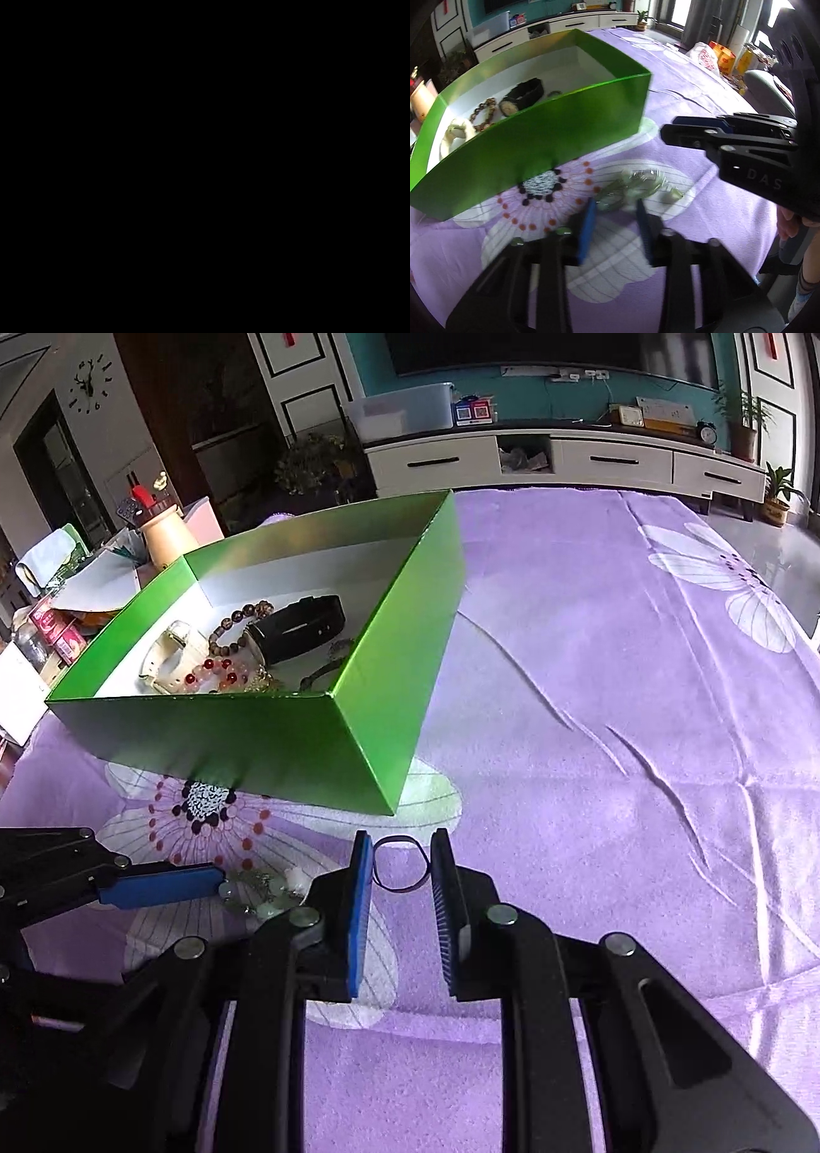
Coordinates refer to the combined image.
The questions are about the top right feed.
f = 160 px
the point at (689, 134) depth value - 107 mm.
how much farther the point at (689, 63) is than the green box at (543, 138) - 184 mm.
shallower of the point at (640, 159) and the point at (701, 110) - The point at (640, 159).
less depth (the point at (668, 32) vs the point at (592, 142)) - The point at (592, 142).
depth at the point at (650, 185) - 135 mm.
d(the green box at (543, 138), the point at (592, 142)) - 46 mm.
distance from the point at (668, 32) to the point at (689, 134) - 2864 mm.
